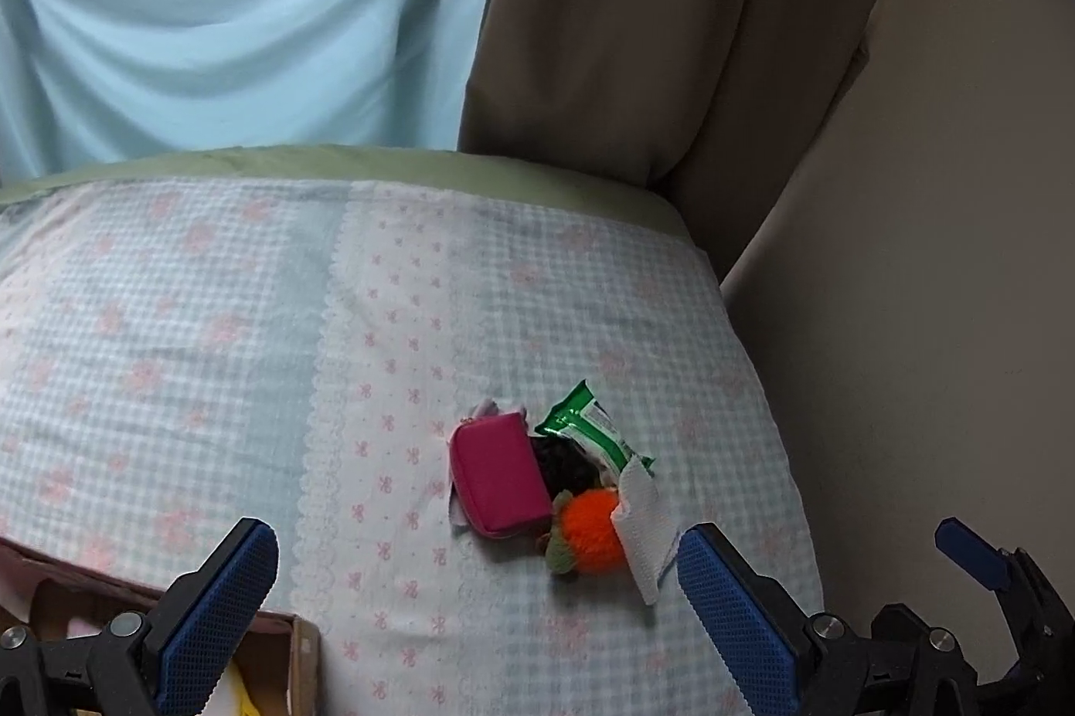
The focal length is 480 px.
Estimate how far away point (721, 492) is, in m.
0.459
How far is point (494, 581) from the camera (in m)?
0.387
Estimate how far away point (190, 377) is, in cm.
43.1
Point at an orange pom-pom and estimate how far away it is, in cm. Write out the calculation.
Position in the image: (588, 531)
Endpoints: (562, 534), (614, 529)
Apparent span = √((614 - 562)² + (534 - 529)²) = 52 px
True span ≈ 4.2 cm
Distance = focal length · true span / apparent span = 480 · 4.2 / 52 = 38.8 cm
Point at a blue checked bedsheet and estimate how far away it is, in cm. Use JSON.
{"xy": [103, 371], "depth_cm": 41.1}
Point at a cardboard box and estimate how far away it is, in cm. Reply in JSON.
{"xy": [279, 653], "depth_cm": 31.6}
